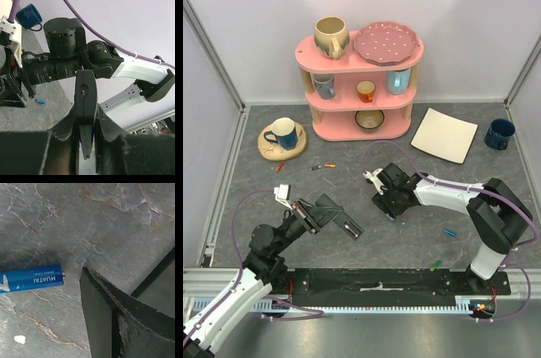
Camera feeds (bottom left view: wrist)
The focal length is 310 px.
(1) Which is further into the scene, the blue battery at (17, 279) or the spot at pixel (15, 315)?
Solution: The spot at pixel (15, 315).
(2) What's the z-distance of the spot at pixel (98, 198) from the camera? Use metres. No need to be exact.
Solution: 0.13 metres.
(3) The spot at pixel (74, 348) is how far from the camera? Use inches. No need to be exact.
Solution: 7 inches.
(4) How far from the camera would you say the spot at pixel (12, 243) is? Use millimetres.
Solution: 139 millimetres.
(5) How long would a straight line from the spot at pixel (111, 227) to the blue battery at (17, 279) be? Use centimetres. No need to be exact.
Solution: 5 centimetres.
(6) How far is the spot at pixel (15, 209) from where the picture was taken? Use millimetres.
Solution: 130 millimetres.
